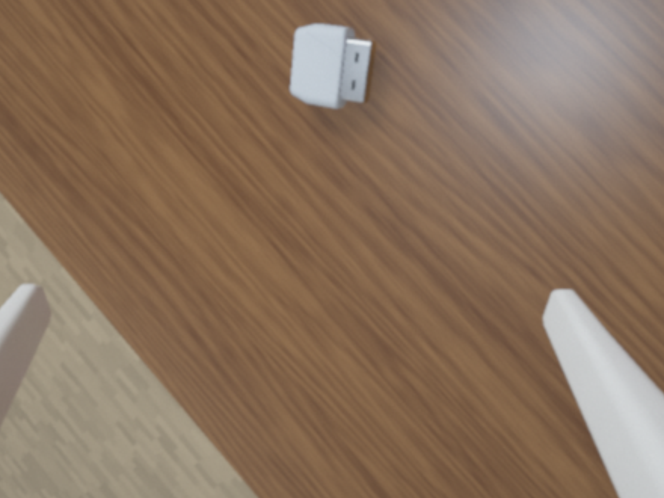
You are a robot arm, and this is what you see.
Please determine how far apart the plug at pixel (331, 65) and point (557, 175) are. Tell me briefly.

Straight-line distance, the plug at pixel (331, 65) to point (557, 175): 7.8 centimetres.

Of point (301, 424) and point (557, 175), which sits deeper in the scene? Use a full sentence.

Between point (301, 424) and point (557, 175), the greater distance from the camera belongs to point (301, 424).

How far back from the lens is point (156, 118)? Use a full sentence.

Relative to the camera, point (156, 118) sits at a depth of 24.1 centimetres.

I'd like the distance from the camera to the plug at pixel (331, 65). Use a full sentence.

The depth of the plug at pixel (331, 65) is 19.3 centimetres.

